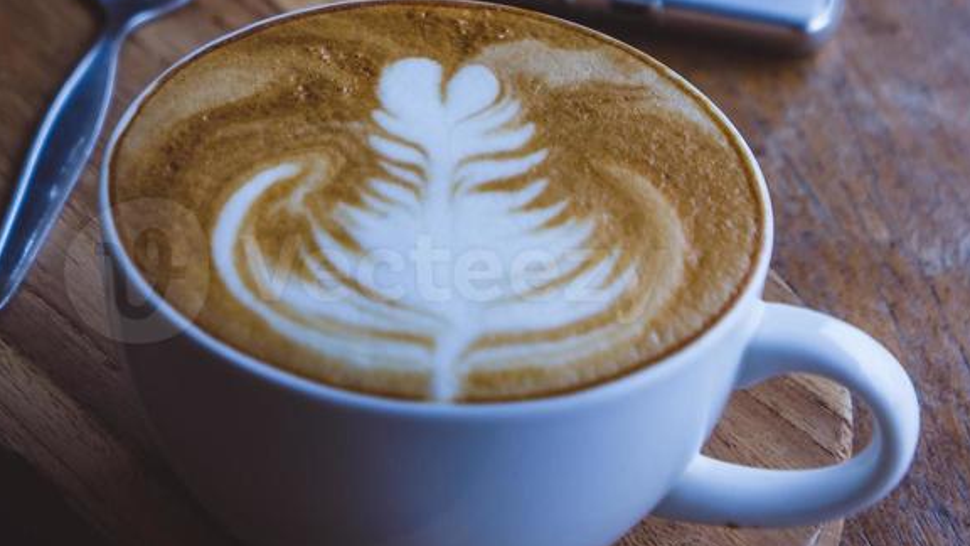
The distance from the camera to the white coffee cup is 17.0 in.
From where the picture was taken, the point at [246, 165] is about 18.2 in away.
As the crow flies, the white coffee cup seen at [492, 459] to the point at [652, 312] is 1.3 in.
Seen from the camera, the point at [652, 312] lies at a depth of 17.4 in.
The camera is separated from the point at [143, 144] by 18.2 in.
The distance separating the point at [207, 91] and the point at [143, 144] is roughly 0.6 in.
